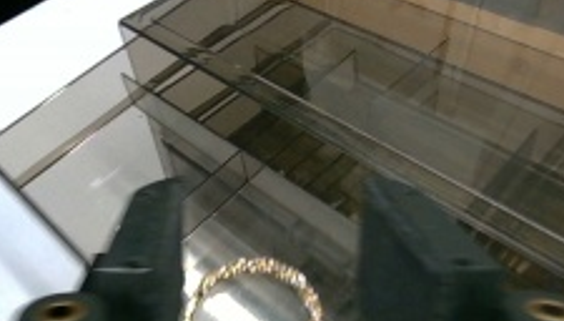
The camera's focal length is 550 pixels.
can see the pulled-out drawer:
Yep.
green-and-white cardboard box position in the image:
No green-and-white cardboard box visible.
